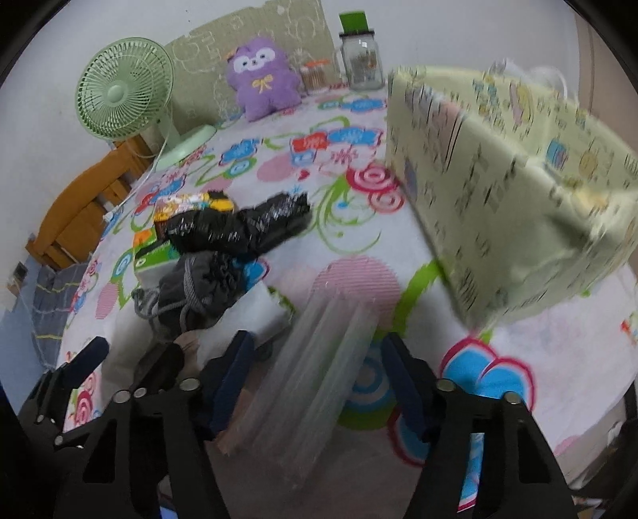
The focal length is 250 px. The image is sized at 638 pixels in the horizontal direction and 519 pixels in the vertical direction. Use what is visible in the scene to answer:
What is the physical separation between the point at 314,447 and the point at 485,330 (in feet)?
0.368

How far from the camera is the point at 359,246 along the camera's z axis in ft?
0.562

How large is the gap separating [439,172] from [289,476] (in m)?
0.175

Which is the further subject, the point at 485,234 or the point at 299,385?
the point at 299,385

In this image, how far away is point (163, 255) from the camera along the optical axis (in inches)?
6.85

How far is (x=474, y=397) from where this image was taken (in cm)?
6.4

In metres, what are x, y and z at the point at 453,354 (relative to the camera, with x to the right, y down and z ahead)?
(0.074, 0.044, 0.114)

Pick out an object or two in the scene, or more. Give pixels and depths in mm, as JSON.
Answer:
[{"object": "paper box", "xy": [507, 192], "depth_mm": 56}]

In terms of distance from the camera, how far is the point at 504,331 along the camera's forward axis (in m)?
0.110

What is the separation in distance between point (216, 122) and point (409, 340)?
67.3cm

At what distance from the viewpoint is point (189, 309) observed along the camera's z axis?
14.4cm

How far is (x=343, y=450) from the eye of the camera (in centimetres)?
10.0

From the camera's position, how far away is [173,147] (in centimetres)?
43.2

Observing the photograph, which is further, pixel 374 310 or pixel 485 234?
pixel 374 310

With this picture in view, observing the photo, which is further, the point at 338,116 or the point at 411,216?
the point at 338,116

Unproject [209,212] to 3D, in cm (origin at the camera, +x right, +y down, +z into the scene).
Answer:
(-7.6, -4.3, 15.8)

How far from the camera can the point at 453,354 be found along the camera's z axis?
11.3 centimetres

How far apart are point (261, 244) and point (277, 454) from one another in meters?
0.140
